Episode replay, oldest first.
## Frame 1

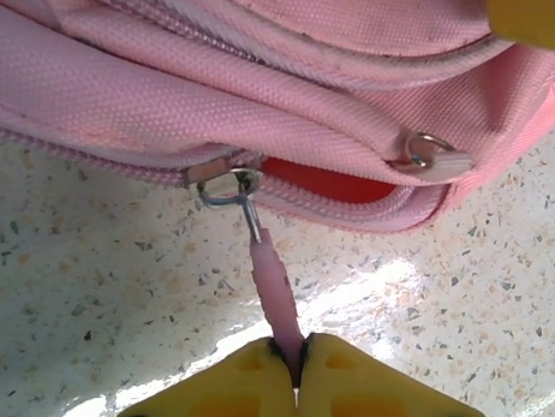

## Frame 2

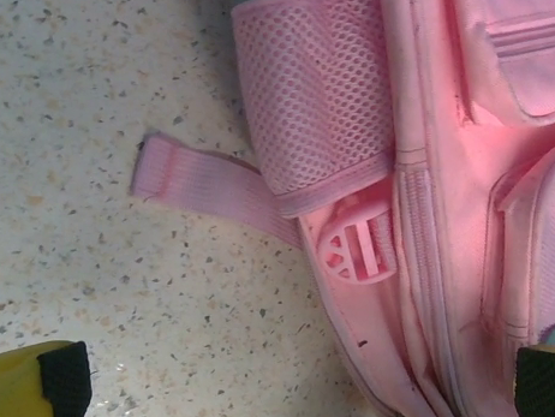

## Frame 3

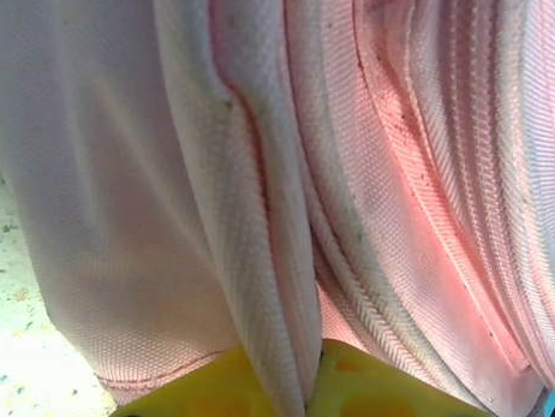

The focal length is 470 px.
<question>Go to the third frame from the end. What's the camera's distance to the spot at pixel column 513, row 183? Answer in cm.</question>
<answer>Close to 16.1 centimetres.</answer>
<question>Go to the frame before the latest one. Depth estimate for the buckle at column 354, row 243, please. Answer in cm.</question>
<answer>Maybe 18.7 centimetres.</answer>
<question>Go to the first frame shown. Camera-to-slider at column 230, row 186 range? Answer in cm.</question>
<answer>It's about 8.7 centimetres away.</answer>
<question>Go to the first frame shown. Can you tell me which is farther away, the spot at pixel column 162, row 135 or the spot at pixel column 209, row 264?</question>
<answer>My answer is the spot at pixel column 209, row 264.</answer>
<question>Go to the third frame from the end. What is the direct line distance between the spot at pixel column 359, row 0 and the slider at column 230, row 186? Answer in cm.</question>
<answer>4.1 centimetres or so.</answer>
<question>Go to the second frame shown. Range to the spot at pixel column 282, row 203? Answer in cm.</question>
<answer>Depth: 17.7 centimetres.</answer>
